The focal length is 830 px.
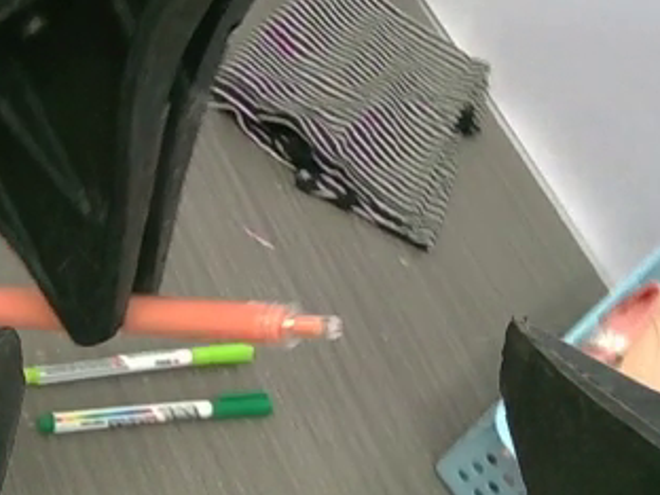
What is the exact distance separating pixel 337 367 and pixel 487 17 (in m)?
0.457

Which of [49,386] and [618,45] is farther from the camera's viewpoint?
[618,45]

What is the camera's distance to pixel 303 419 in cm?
52.4

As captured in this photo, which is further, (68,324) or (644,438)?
(68,324)

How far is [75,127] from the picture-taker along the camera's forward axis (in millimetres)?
182

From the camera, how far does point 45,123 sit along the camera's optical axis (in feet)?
0.602

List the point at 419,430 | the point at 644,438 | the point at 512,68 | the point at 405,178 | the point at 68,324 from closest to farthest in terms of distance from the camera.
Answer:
1. the point at 644,438
2. the point at 68,324
3. the point at 419,430
4. the point at 405,178
5. the point at 512,68

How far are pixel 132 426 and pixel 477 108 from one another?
1.555ft

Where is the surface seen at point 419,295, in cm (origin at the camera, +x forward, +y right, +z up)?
(63.6, 6.7, -3.6)

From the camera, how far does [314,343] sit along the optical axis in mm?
560

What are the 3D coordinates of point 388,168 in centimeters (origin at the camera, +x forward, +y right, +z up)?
(68.7, 4.7, 6.5)

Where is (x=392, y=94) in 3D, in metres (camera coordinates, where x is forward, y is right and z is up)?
(0.745, 0.054, 0.137)

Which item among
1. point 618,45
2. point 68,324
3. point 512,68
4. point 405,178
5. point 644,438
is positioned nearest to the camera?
point 644,438

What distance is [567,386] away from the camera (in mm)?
118

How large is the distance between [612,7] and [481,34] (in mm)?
146

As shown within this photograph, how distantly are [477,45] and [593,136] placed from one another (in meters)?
0.163

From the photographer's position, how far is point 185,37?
173mm

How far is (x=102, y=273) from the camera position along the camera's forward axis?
19.6cm

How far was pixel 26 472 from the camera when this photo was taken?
1.382 feet

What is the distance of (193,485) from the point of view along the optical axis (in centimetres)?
46.3

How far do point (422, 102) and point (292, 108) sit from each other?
0.153m

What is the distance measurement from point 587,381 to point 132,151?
0.107 meters

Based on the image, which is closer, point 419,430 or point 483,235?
point 419,430
